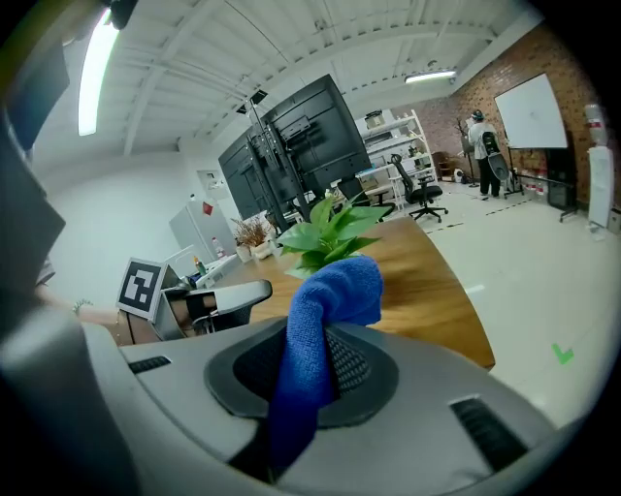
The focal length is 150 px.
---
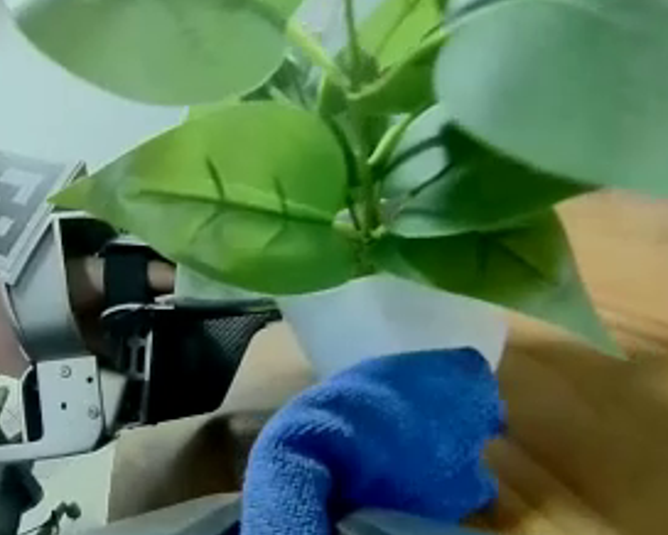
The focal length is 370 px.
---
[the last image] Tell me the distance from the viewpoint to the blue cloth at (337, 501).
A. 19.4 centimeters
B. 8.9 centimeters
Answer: B
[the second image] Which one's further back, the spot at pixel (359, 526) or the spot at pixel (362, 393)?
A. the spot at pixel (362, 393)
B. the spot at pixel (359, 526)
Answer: A
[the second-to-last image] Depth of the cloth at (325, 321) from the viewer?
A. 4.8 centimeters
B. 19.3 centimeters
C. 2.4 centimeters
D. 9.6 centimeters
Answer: D
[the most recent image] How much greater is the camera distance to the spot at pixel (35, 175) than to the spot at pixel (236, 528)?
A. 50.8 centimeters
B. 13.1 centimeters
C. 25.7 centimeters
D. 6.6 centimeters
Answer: D
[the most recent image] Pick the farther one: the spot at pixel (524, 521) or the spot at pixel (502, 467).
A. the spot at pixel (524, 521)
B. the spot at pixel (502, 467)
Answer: B
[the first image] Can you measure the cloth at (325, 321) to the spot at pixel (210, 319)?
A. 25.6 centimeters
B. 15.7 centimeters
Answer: B
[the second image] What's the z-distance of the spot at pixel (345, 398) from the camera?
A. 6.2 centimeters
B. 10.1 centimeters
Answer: B
